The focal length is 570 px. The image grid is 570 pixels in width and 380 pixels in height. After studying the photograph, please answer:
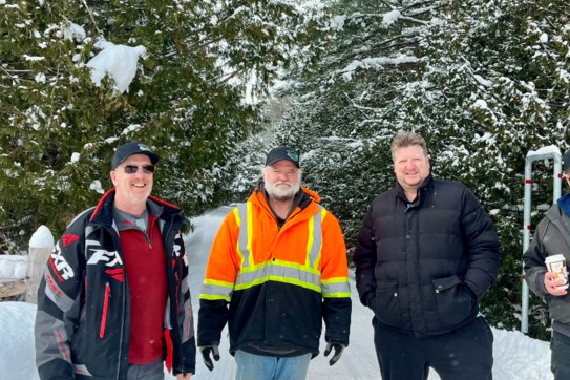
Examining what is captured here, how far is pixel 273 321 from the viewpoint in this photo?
3.35 metres

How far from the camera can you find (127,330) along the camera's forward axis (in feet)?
10.2

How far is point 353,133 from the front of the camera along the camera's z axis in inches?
672

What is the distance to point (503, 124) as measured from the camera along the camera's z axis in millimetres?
9580

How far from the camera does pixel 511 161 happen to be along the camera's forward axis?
32.6ft

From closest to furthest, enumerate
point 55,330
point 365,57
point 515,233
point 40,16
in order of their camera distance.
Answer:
point 55,330 < point 40,16 < point 515,233 < point 365,57

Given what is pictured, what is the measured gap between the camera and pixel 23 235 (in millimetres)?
10103

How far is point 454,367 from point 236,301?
4.29 ft

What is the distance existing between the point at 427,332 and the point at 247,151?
2607 centimetres

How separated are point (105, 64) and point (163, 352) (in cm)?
598

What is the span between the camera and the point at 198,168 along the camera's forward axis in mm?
10515

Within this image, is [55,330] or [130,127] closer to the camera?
[55,330]

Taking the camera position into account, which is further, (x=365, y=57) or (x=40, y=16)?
(x=365, y=57)

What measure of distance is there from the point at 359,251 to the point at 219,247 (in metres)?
0.90

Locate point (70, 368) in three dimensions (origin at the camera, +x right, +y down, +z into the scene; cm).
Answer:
(-105, 88, 304)

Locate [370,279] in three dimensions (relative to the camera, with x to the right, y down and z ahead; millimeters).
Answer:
(530, 550, 3531)

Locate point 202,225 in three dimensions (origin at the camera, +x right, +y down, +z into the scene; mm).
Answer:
(-3978, 1661, 28610)

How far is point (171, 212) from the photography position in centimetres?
347

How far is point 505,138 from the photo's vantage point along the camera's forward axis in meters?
9.51

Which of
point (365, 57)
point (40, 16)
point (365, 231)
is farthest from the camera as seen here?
point (365, 57)

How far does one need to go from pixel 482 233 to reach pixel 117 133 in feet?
23.7

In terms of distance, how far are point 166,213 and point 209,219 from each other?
2858 cm

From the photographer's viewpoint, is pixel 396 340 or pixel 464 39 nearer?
pixel 396 340
